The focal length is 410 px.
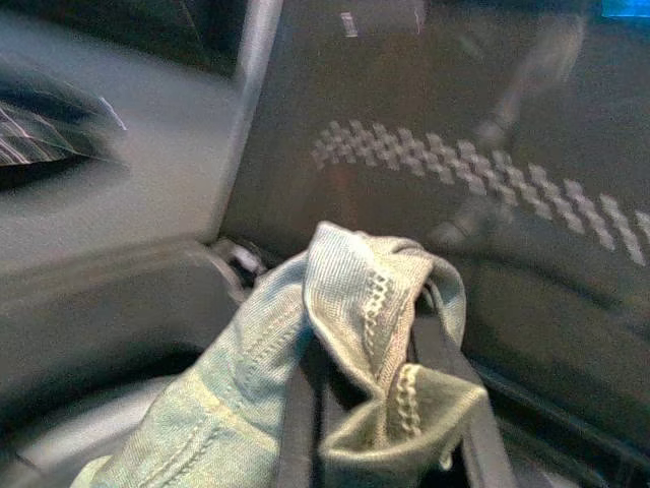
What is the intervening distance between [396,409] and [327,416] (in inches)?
0.44

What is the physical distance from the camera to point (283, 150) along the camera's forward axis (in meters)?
0.35

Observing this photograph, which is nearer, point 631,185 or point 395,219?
point 631,185

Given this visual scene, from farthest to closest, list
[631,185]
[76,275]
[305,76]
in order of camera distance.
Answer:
[305,76], [76,275], [631,185]

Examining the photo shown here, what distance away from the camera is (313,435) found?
0.06 meters

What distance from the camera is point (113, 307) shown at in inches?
12.24

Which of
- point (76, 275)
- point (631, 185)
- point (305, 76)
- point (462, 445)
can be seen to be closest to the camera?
point (462, 445)

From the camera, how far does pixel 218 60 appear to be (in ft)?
1.68

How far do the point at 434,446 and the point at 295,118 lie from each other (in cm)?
31.9

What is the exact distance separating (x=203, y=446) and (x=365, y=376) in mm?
51

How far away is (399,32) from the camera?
0.30 m

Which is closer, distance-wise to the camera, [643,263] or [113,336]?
[643,263]

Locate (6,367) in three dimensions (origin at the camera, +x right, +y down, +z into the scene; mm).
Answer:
(-200, 80, 257)

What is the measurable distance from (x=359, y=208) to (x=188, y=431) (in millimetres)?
249

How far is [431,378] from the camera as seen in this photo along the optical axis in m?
0.07

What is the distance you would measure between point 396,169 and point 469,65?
8.6cm

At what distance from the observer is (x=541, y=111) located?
0.26 m

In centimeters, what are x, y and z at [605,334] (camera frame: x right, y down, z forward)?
(17.4, 5.9, 25.3)

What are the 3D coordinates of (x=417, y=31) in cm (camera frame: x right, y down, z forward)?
(6.8, -15.2, 29.8)

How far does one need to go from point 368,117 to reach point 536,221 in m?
0.14

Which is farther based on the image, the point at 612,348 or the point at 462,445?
the point at 612,348

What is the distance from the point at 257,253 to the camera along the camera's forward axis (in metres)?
0.37

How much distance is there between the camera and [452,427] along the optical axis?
6.1 centimetres
